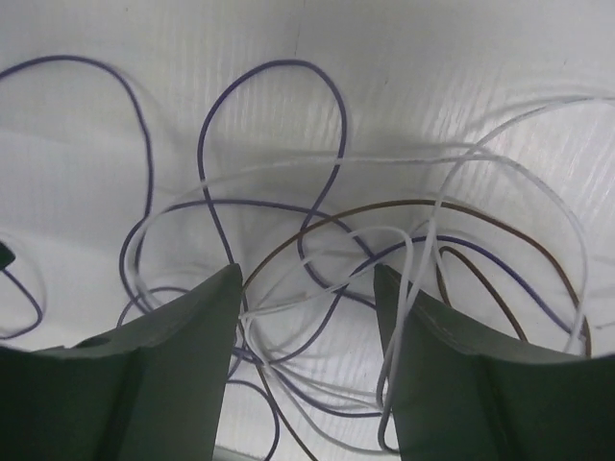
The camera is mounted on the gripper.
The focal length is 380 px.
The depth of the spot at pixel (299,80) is 13.7 cm.
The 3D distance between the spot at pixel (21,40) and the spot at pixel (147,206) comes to 7.8 cm.
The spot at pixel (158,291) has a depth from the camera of 17.1 cm.
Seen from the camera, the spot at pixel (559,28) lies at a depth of 12.1 cm.
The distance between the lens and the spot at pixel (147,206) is 16.0 cm.
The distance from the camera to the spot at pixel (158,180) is 15.6 cm.
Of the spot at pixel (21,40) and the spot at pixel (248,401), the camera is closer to the spot at pixel (21,40).
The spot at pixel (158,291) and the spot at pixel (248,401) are 6.9 cm apart.
